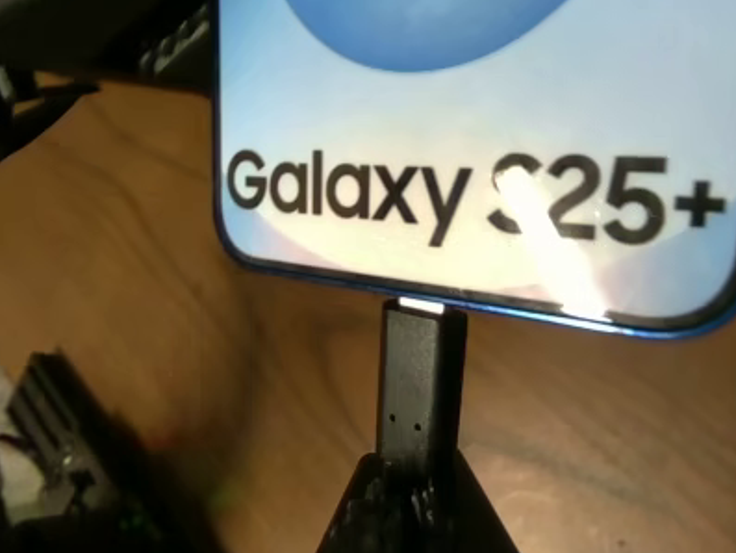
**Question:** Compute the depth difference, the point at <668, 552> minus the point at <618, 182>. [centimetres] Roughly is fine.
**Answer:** 19

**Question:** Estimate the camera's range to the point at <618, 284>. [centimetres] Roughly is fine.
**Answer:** 6

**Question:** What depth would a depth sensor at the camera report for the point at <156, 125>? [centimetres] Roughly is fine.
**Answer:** 51

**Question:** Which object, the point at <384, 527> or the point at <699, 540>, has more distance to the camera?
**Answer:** point at <699, 540>

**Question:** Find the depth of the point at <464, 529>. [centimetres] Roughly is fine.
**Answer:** 7

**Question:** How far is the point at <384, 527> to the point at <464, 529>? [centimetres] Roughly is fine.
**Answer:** 1

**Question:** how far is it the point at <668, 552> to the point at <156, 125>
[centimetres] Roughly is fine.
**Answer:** 47

